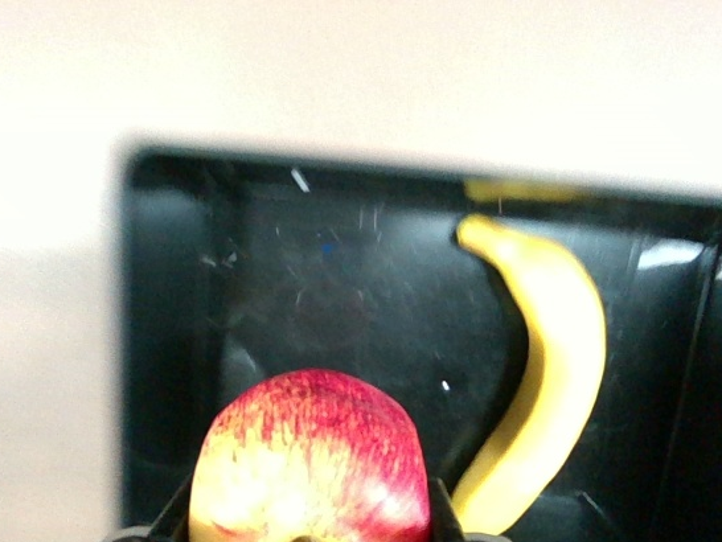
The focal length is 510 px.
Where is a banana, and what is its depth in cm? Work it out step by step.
Position in the image: (522, 455)
Opposite edges: (527, 507), (531, 236)
Size in pixels = √((531 − 527)² + (507 − 236)²) = 271 px
True size ≈ 15.1 cm
Depth = focal length × true size / size in pixels = 510 × 15.1 / 271 = 28.4 cm
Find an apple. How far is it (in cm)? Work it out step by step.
Position in the image: (311, 509)
Opposite edges: (191, 501), (427, 501)
Size in pixels = 427 − 191 = 236 px
True size ≈ 6.0 cm
Depth = focal length × true size / size in pixels = 510 × 6.0 / 236 = 13.0 cm
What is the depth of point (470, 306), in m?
0.302
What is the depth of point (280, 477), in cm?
12.2
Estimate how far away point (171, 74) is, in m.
0.279
